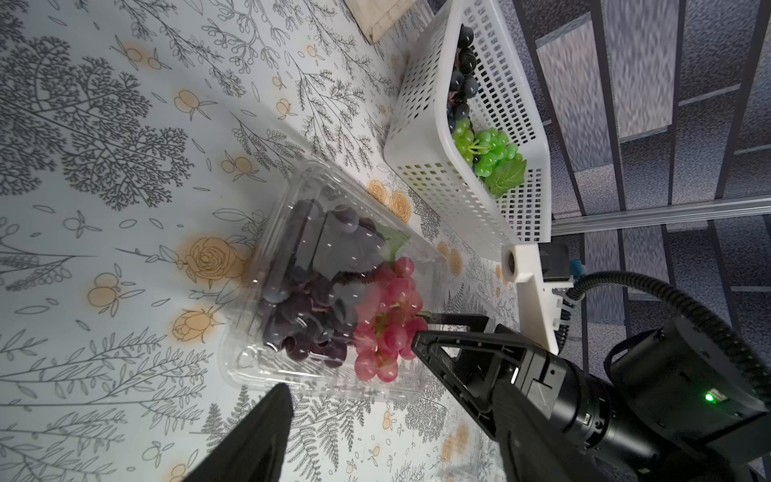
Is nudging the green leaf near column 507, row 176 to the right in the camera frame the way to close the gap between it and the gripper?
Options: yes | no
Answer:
no
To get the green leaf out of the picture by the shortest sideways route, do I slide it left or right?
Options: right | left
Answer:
right
